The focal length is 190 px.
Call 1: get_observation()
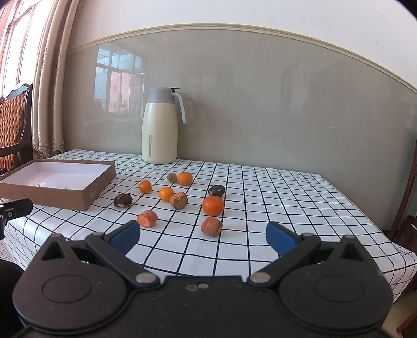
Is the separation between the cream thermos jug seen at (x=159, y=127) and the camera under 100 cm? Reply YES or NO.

YES

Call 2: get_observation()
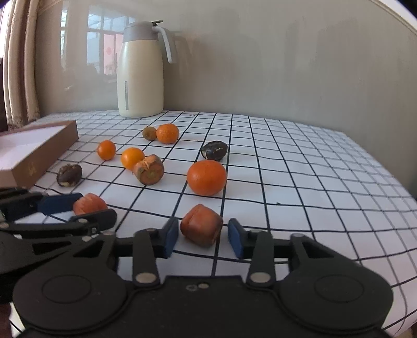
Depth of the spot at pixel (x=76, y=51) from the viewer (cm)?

I'd estimate 50.4 cm.

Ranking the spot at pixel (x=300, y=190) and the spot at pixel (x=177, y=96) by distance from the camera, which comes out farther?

Farther: the spot at pixel (x=177, y=96)

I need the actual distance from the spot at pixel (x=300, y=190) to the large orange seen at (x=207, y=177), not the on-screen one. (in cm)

Best guess: 13.0 cm.

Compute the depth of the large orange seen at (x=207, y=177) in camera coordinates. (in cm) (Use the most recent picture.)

Depth: 20.1 cm.

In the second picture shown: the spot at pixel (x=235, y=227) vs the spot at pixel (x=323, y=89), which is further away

The spot at pixel (x=323, y=89) sits farther back.

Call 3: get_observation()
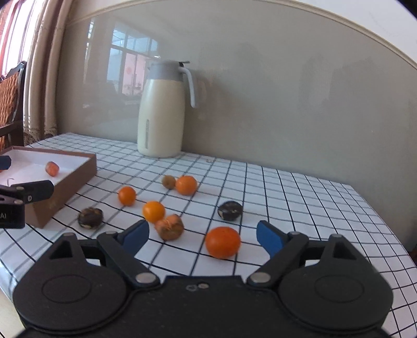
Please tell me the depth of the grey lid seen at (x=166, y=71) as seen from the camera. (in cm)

Approximately 45.2 cm.

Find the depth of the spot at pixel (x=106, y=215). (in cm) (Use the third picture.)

That's 27.3 cm.

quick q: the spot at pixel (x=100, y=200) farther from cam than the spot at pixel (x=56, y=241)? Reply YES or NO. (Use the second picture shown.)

YES

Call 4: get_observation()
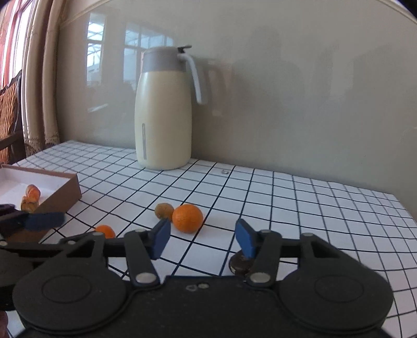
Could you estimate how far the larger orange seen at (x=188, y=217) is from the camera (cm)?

Maybe 24.2 cm.

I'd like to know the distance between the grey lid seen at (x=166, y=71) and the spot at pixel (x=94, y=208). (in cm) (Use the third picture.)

Around 38.9 cm, point to point.

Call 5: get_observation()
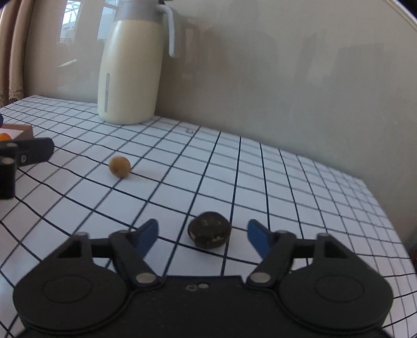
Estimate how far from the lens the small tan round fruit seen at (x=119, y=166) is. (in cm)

Estimated at 22.1 cm.

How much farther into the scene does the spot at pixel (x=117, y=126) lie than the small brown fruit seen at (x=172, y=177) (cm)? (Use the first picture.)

Roughly 26.7 cm.

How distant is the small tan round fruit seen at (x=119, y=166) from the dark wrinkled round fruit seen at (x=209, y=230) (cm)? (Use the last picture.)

Estimated: 13.5 cm.

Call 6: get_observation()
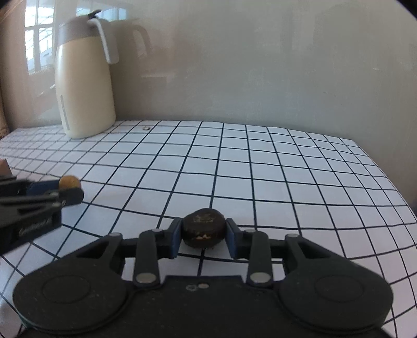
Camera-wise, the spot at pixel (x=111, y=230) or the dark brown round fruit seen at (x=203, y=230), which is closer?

The dark brown round fruit seen at (x=203, y=230), by the look of it.

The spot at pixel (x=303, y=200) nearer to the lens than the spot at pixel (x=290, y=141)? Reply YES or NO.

YES

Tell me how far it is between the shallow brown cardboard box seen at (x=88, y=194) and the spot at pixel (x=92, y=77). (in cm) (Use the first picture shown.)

I'd say 71.7 cm.

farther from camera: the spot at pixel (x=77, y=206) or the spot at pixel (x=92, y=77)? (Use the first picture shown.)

That's the spot at pixel (x=92, y=77).

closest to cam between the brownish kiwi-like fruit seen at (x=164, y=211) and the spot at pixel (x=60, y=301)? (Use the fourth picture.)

The spot at pixel (x=60, y=301) is closer to the camera.

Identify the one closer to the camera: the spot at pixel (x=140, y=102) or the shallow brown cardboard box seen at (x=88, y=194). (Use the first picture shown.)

Pretty sure it's the shallow brown cardboard box seen at (x=88, y=194).

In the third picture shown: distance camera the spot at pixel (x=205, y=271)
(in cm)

Roughly 20.7 cm from the viewpoint.

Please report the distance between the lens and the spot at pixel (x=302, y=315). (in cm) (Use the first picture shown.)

That's 3.7 cm.

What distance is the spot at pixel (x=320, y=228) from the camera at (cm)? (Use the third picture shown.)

Close to 30.2 cm.

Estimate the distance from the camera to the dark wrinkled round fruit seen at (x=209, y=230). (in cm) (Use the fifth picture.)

16.1 cm or so.

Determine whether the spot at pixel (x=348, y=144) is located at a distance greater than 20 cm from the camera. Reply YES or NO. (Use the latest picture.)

YES

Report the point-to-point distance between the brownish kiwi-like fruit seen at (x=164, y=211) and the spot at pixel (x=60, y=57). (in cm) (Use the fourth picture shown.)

Approximately 87.0 cm.

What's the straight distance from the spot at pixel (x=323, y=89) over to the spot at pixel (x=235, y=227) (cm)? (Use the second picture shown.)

roughly 58.4 cm

